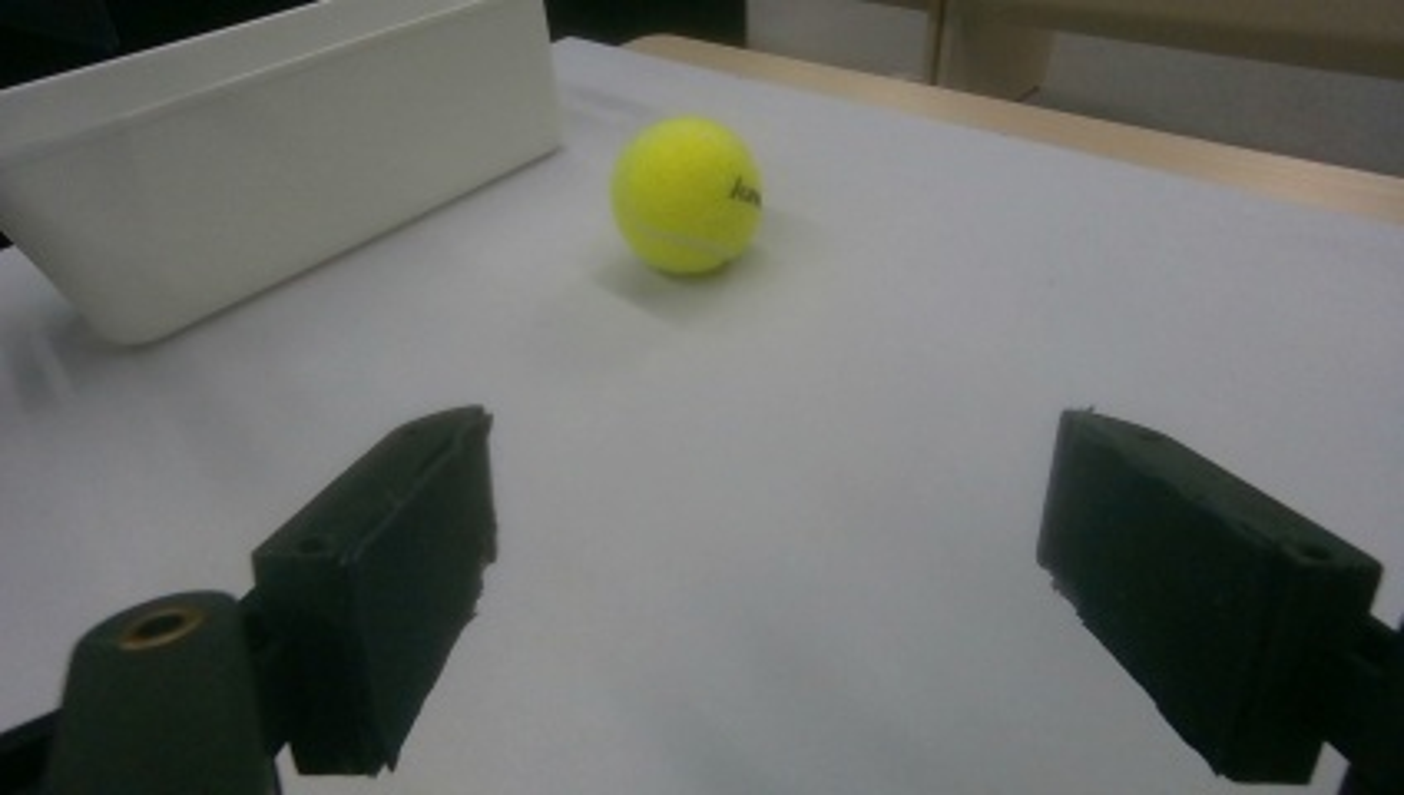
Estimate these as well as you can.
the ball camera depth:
11 inches.
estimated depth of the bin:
13 inches.
